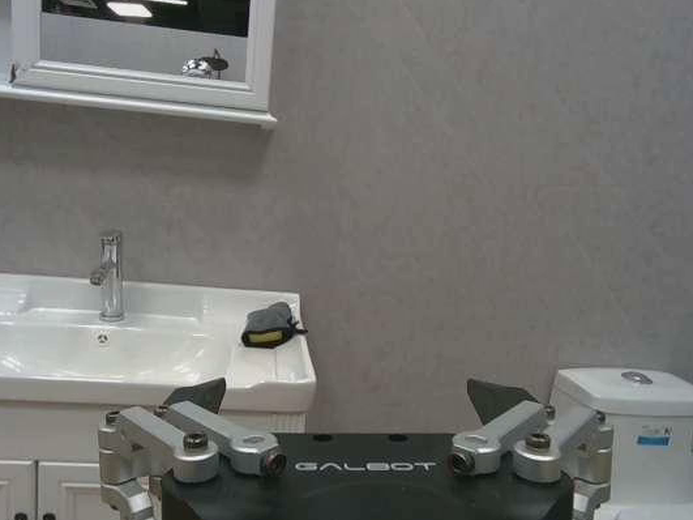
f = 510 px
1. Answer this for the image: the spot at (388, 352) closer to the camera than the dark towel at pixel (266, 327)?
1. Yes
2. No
2.
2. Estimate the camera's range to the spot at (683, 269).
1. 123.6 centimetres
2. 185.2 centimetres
1.
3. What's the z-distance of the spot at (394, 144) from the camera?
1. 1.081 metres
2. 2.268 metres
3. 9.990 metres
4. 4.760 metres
1.
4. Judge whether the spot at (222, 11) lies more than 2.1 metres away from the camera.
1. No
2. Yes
1.
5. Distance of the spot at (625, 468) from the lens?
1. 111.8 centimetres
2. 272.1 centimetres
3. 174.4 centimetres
1.
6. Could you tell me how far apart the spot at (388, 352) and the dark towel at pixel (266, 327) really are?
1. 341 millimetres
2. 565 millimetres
1.
